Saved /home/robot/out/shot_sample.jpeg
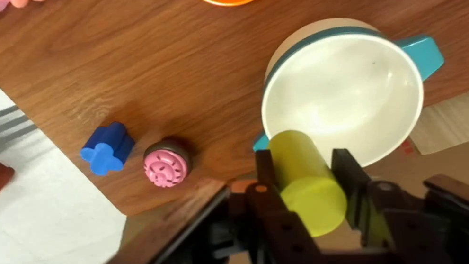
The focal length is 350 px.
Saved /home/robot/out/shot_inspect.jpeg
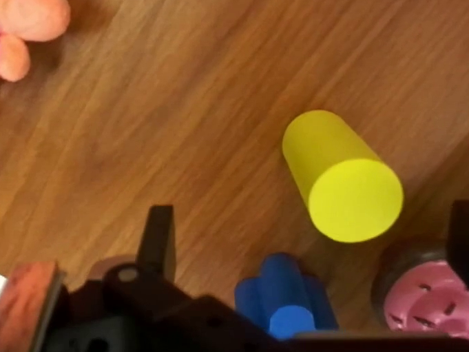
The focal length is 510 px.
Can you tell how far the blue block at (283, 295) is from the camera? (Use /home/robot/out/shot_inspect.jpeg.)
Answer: 21.1 centimeters.
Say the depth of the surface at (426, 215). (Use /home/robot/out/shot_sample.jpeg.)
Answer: 10.8 centimeters.
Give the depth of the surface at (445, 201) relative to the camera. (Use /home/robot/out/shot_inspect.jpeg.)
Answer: 23.2 centimeters.
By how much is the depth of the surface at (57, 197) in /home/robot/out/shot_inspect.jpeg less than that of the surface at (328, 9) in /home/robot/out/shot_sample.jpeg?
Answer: 6.6 centimeters.
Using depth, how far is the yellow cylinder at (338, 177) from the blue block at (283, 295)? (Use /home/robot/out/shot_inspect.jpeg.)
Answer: 7.7 centimeters.
